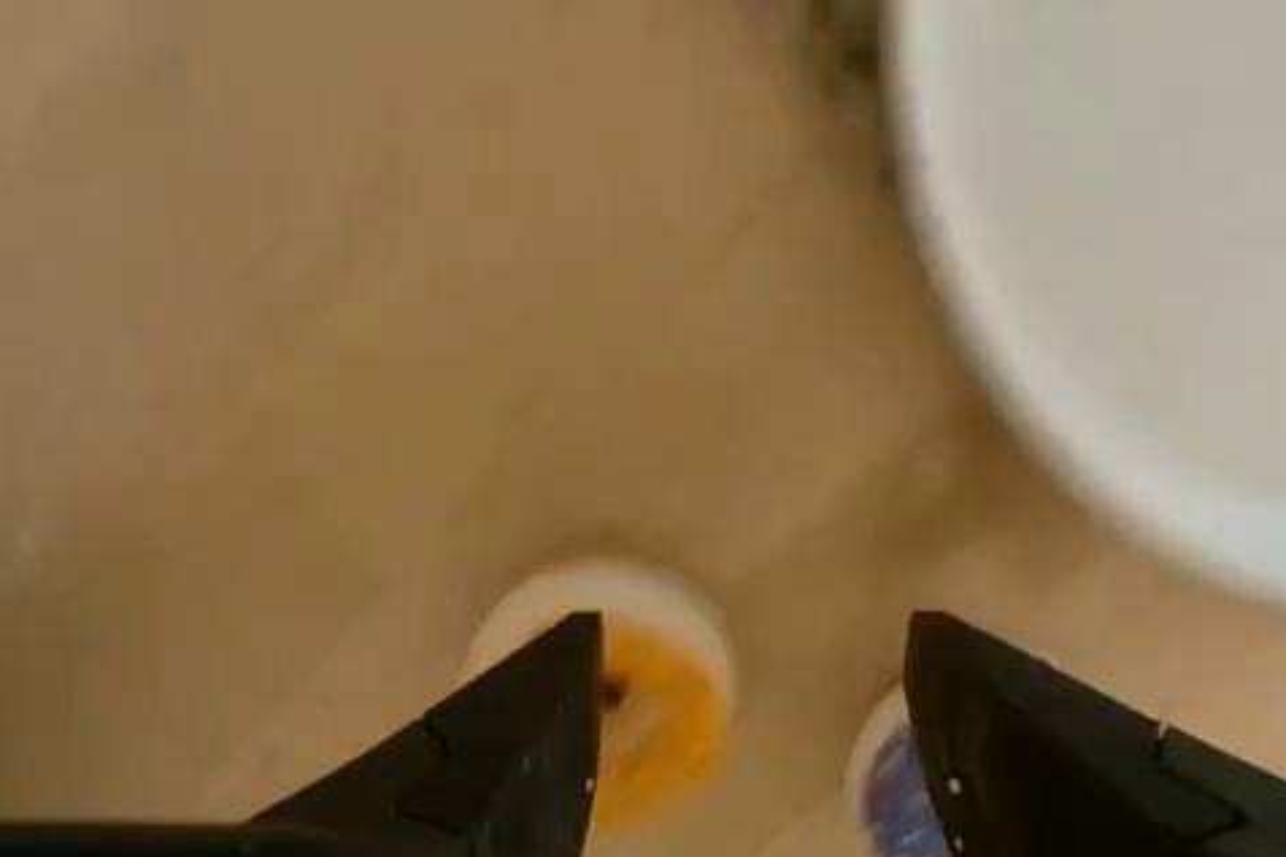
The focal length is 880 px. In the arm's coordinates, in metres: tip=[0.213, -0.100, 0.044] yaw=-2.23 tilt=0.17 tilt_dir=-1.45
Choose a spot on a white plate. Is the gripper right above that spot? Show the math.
White plate: at (1236, 247)
Where the gripper would land: (664, 522)
Error right in the picture ~ 0.098 m
Error up in the picture ~ 0.050 m
Picture right, in the arm's axes = (cos(yaw), sin(yaw)) = (cos(-2.23), sin(-2.23)) = (-0.612, -0.790)
Picture up, in the arm's axes = (-sin(yaw), cos(yaw)) = (0.790, -0.612)
Move = error right * picture right + error up * picture up = 0.098 * (-0.612, -0.790) + 0.050 * (0.790, -0.612) = (-0.020, -0.108) m
Target = tip + move = (0.213, -0.100) + (-0.020, -0.108) = (0.193, -0.208) m
Length of the move = sqrt((-0.020)**2 + (-0.108)**2) = 0.110 m
Lined up (within 0.02 m)? 0.110 >= 0.02, so no
